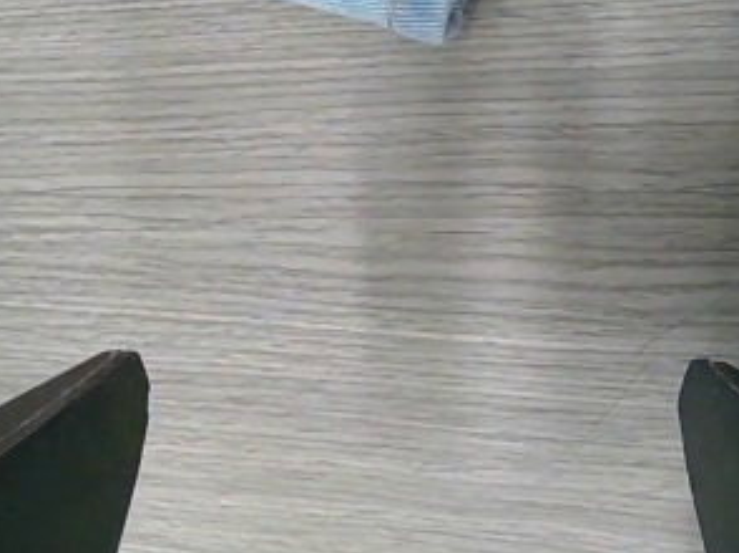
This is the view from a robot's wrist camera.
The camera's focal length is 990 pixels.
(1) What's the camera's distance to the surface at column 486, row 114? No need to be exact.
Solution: about 22 cm
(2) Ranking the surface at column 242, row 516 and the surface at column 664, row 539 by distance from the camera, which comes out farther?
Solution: the surface at column 242, row 516
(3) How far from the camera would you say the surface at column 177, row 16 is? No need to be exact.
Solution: about 24 cm
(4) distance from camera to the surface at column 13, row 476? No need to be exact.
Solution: about 11 cm
